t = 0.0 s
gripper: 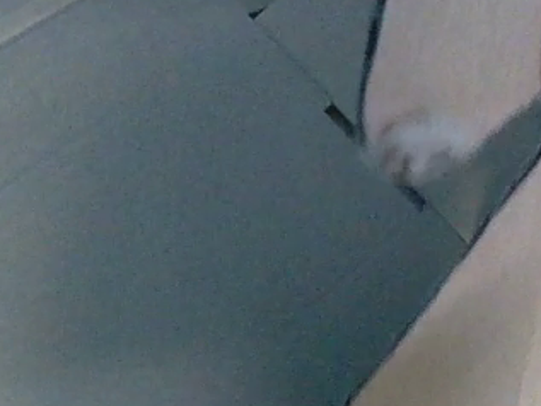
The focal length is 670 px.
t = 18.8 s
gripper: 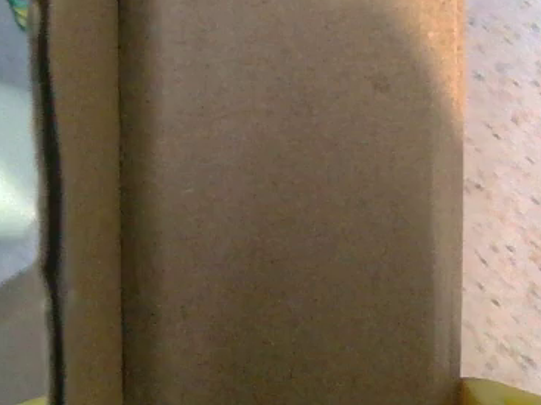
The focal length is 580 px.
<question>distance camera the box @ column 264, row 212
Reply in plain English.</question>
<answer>7.4 cm.</answer>
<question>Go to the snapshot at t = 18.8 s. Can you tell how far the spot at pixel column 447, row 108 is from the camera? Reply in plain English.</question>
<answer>Estimated at 8.0 cm.</answer>
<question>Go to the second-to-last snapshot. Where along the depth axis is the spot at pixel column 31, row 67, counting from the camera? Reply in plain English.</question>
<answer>It's 27.3 cm away.</answer>
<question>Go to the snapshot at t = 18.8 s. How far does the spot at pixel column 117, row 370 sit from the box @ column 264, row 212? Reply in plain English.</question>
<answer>It's about 2.6 cm.</answer>
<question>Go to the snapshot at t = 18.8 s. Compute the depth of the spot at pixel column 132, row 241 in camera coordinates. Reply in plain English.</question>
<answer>Roughly 7.1 cm.</answer>
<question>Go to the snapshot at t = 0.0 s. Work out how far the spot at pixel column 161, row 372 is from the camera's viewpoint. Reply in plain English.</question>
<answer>23.6 cm from the camera.</answer>
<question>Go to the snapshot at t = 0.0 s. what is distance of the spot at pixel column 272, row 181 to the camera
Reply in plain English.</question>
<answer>It's about 26.3 cm away.</answer>
